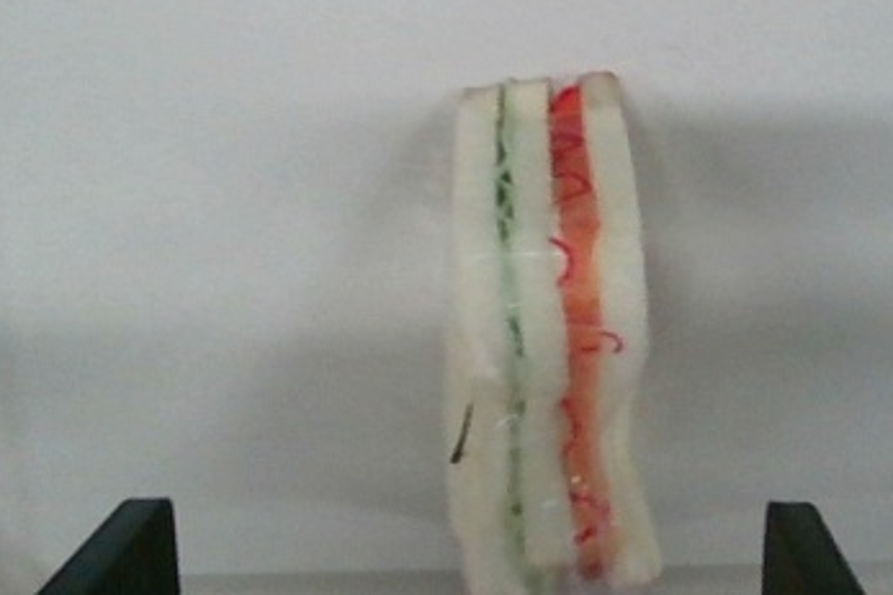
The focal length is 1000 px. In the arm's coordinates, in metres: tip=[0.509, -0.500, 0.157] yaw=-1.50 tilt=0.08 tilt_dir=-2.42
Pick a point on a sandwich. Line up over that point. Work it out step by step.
Sandwich: at (546, 361)
Where the gripper would land: (484, 325)
Error right in the picture ~ 0.014 m
Error up in the picture ~ -0.008 m
Picture right, in the arm's axes = (cos(yaw), sin(yaw)) = (cos(-1.50), sin(-1.50)) = (0.071, -0.997)
Picture up, in the arm's axes = (-sin(yaw), cos(yaw)) = (0.997, 0.071)
Move = error right * picture right + error up * picture up = 0.014 * (0.071, -0.997) + (-0.008) * (0.997, 0.071) = (-0.007, -0.015) m
New position = tip + move = (0.509, -0.500) + (-0.007, -0.015) = (0.502, -0.515) m
Length of the move = sqrt((-0.007)**2 + (-0.015)**2) = 0.017 m
Lined up to begin with (within 0.02 m)? 0.017 < 0.02, so yes
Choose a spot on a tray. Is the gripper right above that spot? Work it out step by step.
Tray: at (109, 81)
Where the gripper would land: (484, 325)
Error right in the picture ~ -0.111 m
Error up in the picture ~ 0.056 m
Picture right, in the arm's axes = (cos(yaw), sin(yaw)) = (cos(-1.50), sin(-1.50)) = (0.071, -0.997)
Picture up, in the arm's axes = (-sin(yaw), cos(yaw)) = (0.997, 0.071)
Move = error right * picture right + error up * picture up = -0.111 * (0.071, -0.997) + 0.056 * (0.997, 0.071) = (0.048, 0.115) m
New position = tip + move = (0.509, -0.500) + (0.048, 0.115) = (0.557, -0.385) m
Length of the move = sqrt(0.048**2 + 0.115**2) = 0.125 m
Lined up (within 0.02 m)? 0.125 >= 0.02, so no
